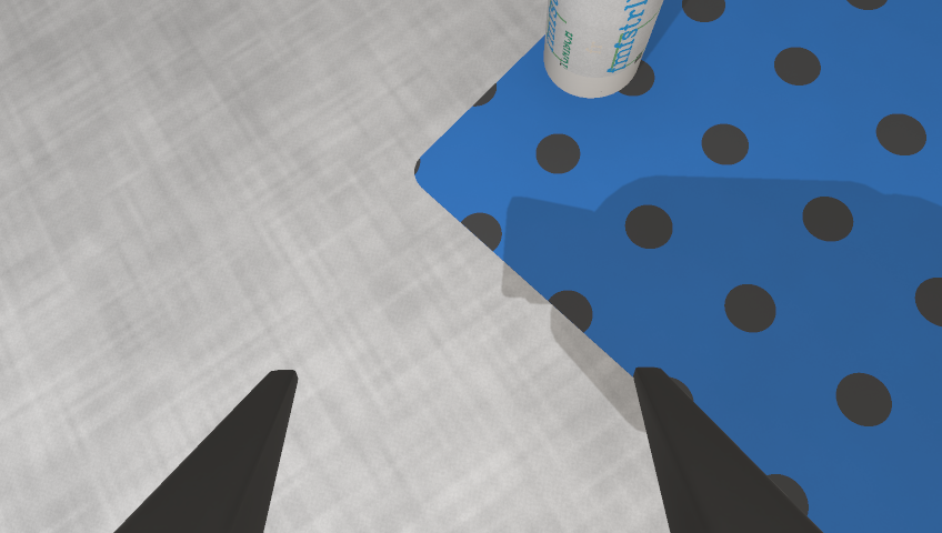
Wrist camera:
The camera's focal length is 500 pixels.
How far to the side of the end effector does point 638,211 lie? Right by 7.1 cm
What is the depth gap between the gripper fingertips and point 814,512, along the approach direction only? ~1.0 cm
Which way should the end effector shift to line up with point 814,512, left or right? Right
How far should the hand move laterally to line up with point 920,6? Right by 19.7 cm
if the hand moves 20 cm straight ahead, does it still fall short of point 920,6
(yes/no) No
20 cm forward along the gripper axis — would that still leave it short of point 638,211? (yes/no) No
